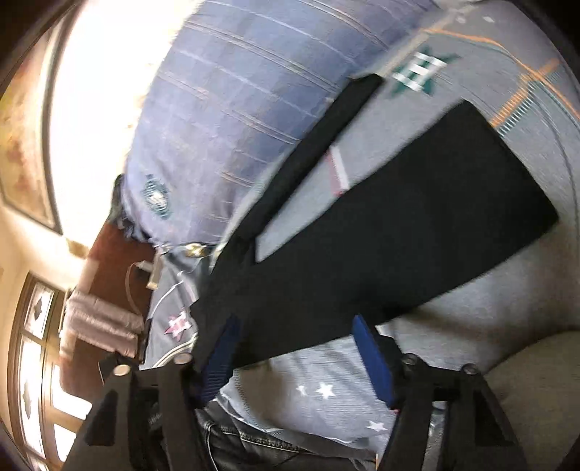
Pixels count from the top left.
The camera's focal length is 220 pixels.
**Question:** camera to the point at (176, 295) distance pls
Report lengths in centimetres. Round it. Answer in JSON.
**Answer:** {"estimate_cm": 62}

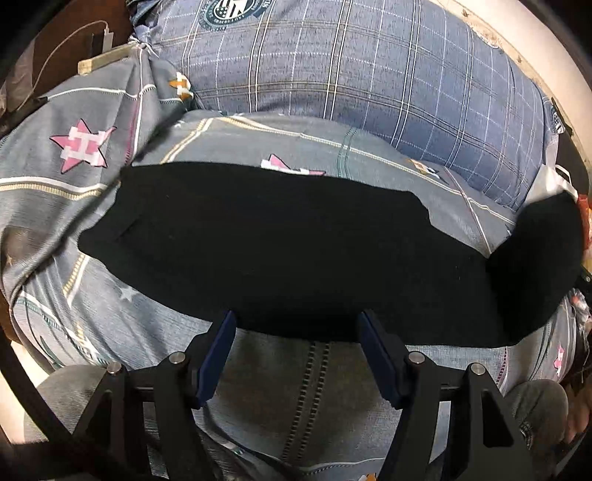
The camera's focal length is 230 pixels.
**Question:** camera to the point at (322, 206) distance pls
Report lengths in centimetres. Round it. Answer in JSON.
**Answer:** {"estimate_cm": 20}

